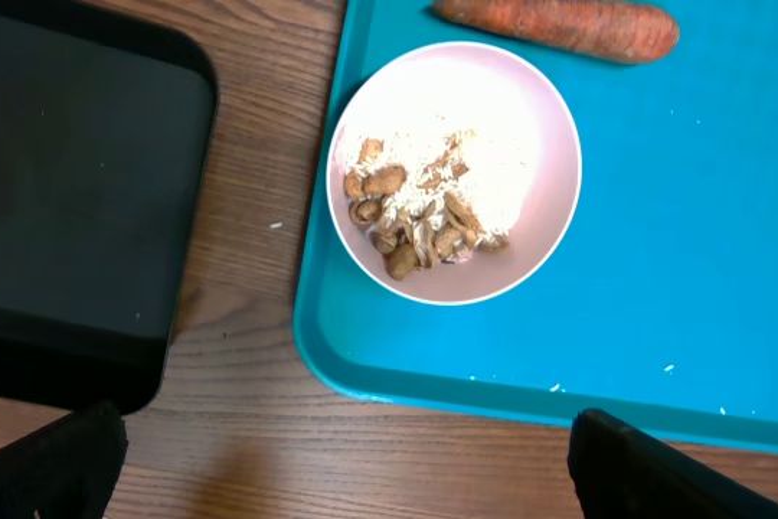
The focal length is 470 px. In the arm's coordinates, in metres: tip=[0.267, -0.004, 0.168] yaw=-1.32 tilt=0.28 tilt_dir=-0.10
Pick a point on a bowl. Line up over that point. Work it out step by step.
Bowl: at (454, 78)
Spot straight below the gripper: (316, 265)
Error right in the image ~ 0.065 m
Error up in the image ~ 0.095 m
Image right, in the arm's axes = (cos(yaw), sin(yaw)) = (cos(-1.32), sin(-1.32)) = (0.248, -0.969)
Image up, in the arm's axes = (-sin(yaw), cos(yaw)) = (0.969, 0.248)
Move = error right * image right + error up * image up = 0.065 * (0.248, -0.969) + 0.095 * (0.969, 0.248) = (0.108, -0.039) m
Target = tip + move = (0.267, -0.004) + (0.108, -0.039) = (0.375, -0.043) m
Length of the move = sqrt(0.108**2 + (-0.039)**2) = 0.115 m
Lined up already (within 0.02 m)? 0.115 >= 0.02, so no
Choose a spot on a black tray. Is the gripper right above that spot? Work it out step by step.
Black tray: at (54, 94)
Spot straight below the gripper: (316, 265)
Error right in the image ~ -0.130 m
Error up in the image ~ 0.088 m
Image right, in the arm's axes = (cos(yaw), sin(yaw)) = (cos(-1.32), sin(-1.32)) = (0.248, -0.969)
Image up, in the arm's axes = (-sin(yaw), cos(yaw)) = (0.969, 0.248)
Move = error right * image right + error up * image up = -0.130 * (0.248, -0.969) + 0.088 * (0.969, 0.248) = (0.053, 0.148) m
Target = tip + move = (0.267, -0.004) + (0.053, 0.148) = (0.320, 0.144) m
Length of the move = sqrt(0.053**2 + 0.148**2) = 0.157 m
Lined up (within 0.02 m)? 0.157 >= 0.02, so no
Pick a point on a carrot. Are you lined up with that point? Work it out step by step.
Carrot: at (617, 30)
Spot straight below the gripper: (316, 265)
Error right in the image ~ 0.147 m
Error up in the image ~ 0.121 m
Image right, in the arm's axes = (cos(yaw), sin(yaw)) = (cos(-1.32), sin(-1.32)) = (0.248, -0.969)
Image up, in the arm's axes = (-sin(yaw), cos(yaw)) = (0.969, 0.248)
Move = error right * image right + error up * image up = 0.147 * (0.248, -0.969) + 0.121 * (0.969, 0.248) = (0.154, -0.112) m
Target = tip + move = (0.267, -0.004) + (0.154, -0.112) = (0.421, -0.116) m
Length of the move = sqrt(0.154**2 + (-0.112)**2) = 0.190 m
Lined up (within 0.02 m)? 0.190 >= 0.02, so no
